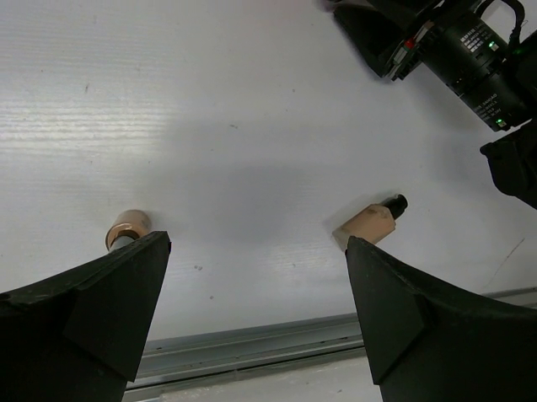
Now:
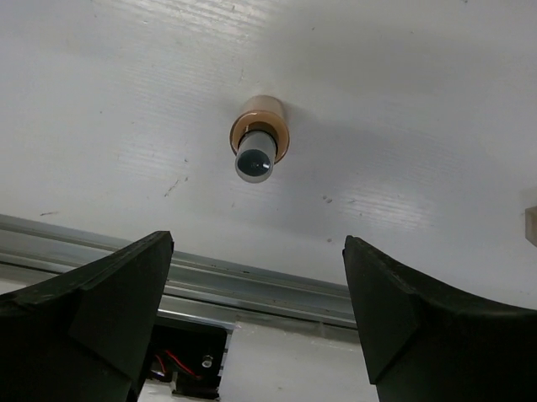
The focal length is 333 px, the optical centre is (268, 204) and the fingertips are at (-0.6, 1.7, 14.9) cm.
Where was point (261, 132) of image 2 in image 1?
[126, 236]
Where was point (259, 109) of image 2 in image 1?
[126, 221]
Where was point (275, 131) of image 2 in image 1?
[137, 235]
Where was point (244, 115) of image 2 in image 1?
[115, 227]
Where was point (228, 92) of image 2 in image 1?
[101, 214]
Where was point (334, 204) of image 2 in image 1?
[204, 269]
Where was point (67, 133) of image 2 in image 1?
out of view
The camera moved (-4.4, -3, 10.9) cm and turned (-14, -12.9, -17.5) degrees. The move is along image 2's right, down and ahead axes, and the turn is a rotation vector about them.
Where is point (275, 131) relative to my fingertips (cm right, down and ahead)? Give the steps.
Same point in image 1: (137, 235)
Lens distortion: small
Corrected for the turn = (137, 235) rotated by (14, 12.9, 17.5) degrees = (224, 126)
Parallax in x = 224 - 275 = -51 px
Pixels from centre = 224 - 268 = -44 px
Depth = (focal length * move right - pixels from centre * move ahead) / parallax = (333 * (-4.4) - (-44) * 10.9) / (-51) = (-1465.2 - (-479.6)) / (-51) = -985.6 / (-51) = 19.3 cm
Right of the camera = (x - centre x) * depth / focal length = (275 - 268) * 19.3 / 333 = 0.4 cm
Down from the camera = (y - centre y) * depth / focal length = (131 - 204) * 19.3 / 333 = -4.2 cm
From the fingertips = (right, down, depth) - fingertips = (0.4, -4.2, 19.3) - (-0.6, 1.7, 14.9) = (1.0, -5.9, 4.4) cm
Would the fingertips close on that exact spot? no
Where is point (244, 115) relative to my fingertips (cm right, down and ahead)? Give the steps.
Same point in image 1: (115, 227)
Lens distortion: small, but there's too little parallax to triangulate reliably
Depth ~ 19.2 cm
Right of the camera = (x - centre x) * depth / focal length = (244 - 268) * 19.2 / 333 = -1.4 cm
Down from the camera = (y - centre y) * depth / focal length = (115 - 204) * 19.2 / 333 = -5.1 cm
From the fingertips = (right, down, depth) - fingertips = (-1.4, -5.1, 19.2) - (-0.6, 1.7, 14.9) = (-0.8, -6.8, 4.3) cm
Would the fingertips close on that exact spot? no
